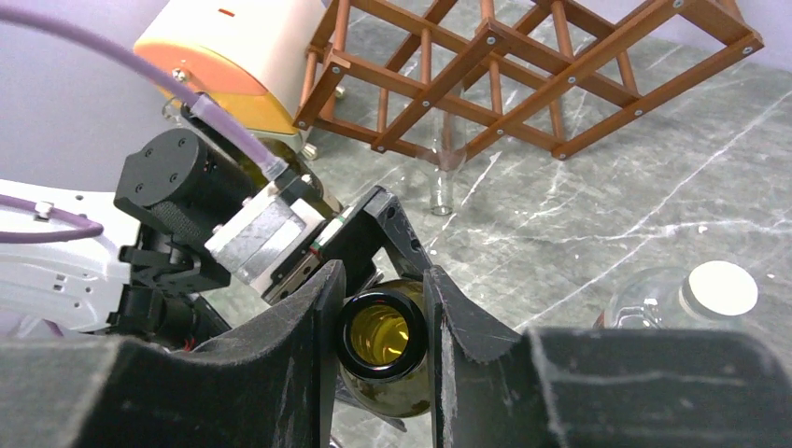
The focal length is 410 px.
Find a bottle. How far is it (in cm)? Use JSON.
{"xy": [380, 330], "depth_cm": 12.9}
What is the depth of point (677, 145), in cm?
51.2
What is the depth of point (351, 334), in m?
0.126
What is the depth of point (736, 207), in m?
0.463
